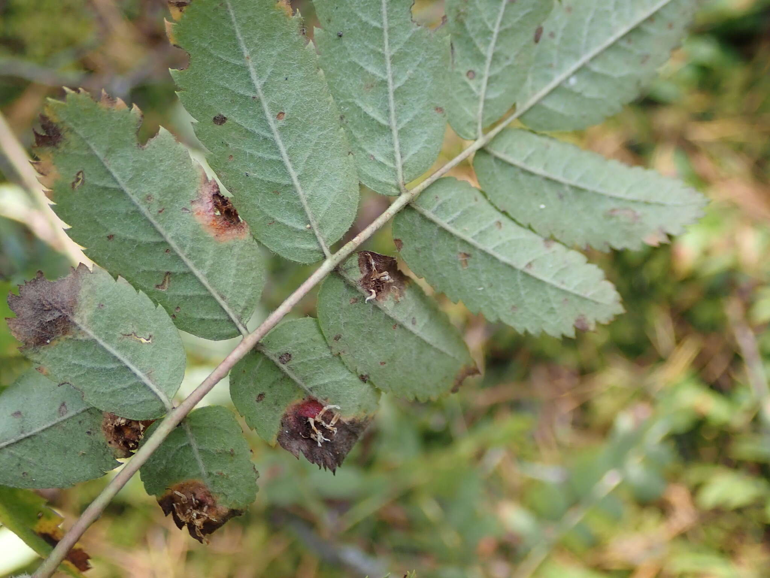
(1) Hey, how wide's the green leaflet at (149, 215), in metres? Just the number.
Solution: 0.019
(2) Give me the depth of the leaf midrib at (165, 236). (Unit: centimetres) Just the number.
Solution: 10.6
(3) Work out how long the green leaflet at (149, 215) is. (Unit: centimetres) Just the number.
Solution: 4.0
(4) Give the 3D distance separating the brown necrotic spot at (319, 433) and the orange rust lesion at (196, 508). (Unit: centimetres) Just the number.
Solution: 2.0
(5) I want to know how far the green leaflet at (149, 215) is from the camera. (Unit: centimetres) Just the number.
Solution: 10.5
